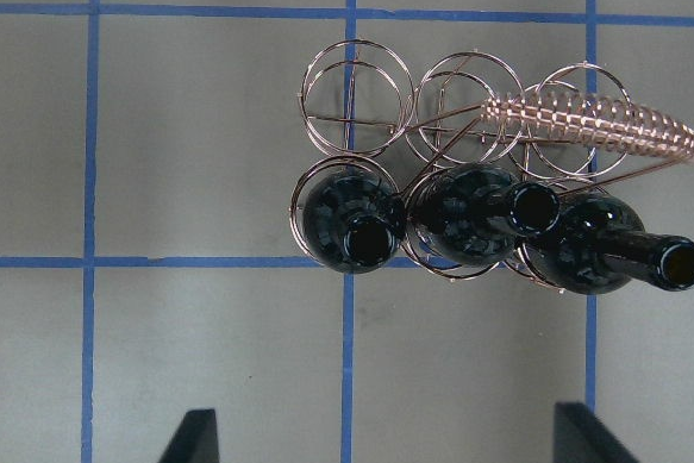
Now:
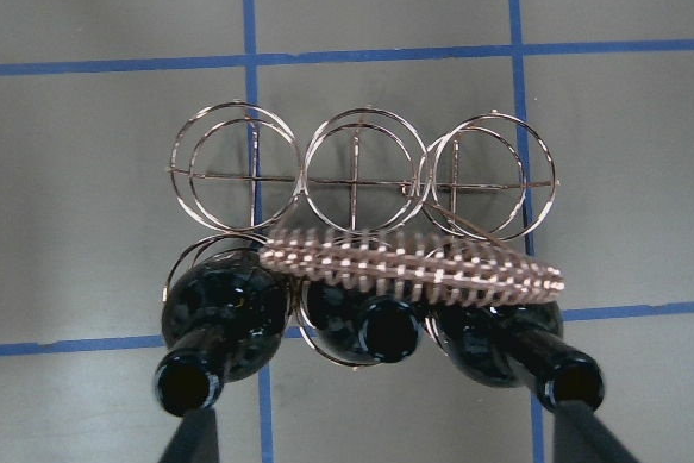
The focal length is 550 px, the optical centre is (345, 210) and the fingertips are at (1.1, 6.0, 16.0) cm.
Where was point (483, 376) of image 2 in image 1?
[573, 282]
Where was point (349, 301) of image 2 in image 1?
[470, 207]
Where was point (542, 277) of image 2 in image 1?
[690, 137]
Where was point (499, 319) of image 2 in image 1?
[593, 230]
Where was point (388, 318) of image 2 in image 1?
[533, 196]
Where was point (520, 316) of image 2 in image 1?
[612, 225]
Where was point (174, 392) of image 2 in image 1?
[362, 246]
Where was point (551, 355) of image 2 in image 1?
[655, 241]
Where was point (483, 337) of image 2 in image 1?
[575, 249]
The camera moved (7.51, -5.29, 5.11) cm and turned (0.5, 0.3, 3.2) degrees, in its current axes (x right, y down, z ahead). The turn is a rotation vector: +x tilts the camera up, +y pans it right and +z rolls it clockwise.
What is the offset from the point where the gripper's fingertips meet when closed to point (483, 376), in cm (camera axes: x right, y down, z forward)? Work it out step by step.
In image 1: (573, 282)
Lens distortion: small
With the camera's turn undone = (573, 282) rotated by (-0.5, -0.3, -3.2) degrees = (574, 274)
Parallax in y = 274 - 376 = -102 px
Pixels from centre = 274 - 210 = 64 px
Depth = (focal length × move down - pixels from centre × move ahead) / parallax = (550 × (-5.29) - 64 × 5.11) / (-102) = (-2909.5 - 327.04) / (-102) = -3236.54 / (-102) = 31.7 cm
Right of the camera = (x - centre x) × depth / focal length = (483 - 345) × 31.7 / 550 = 8.0 cm
Down from the camera = (y - centre y) × depth / focal length = (376 - 210) × 31.7 / 550 = 9.6 cm
Offset = (right, down, depth) - fingertips = (8.0, 9.6, 31.7) - (1.1, 6.0, 16.0) = (6.9, 3.6, 15.7) cm
Would closing now pinch that exact spot? no
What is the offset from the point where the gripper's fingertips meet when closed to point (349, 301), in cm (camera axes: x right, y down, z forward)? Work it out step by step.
In image 1: (470, 207)
Lens distortion: small
With the camera's turn undone = (470, 207) rotated by (-0.5, -0.3, -3.2) degrees = (467, 205)
Parallax in x = 467 - 349 = 118 px
Pixels from centre = 467 - 345 = 122 px
Depth = (focal length × move right - pixels from centre × move ahead) / parallax = (550 × 7.51 - 122 × 5.11) / 118 = (4130.5 - 623.42) / 118 = 3507.08 / 118 = 29.7 cm
Right of the camera = (x - centre x) × depth / focal length = (349 - 345) × 29.7 / 550 = 0.2 cm
Down from the camera = (y - centre y) × depth / focal length = (301 - 210) × 29.7 / 550 = 4.9 cm
Offset = (right, down, depth) - fingertips = (0.2, 4.9, 29.7) - (1.1, 6.0, 16.0) = (-0.9, -1.1, 13.7) cm
Would closing now pinch that exact spot? no
